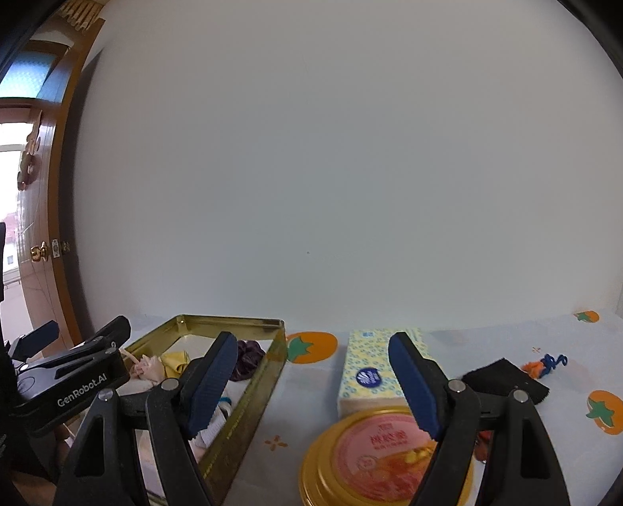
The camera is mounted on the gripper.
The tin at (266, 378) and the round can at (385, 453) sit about 15.3 centimetres from each other.
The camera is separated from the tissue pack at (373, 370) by 20.4 centimetres.
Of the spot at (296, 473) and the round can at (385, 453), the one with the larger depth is the spot at (296, 473).
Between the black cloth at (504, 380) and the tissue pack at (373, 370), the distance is 15.1 centimetres.
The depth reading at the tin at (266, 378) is 23.1 centimetres.
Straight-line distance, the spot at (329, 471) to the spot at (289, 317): 30.9 centimetres.
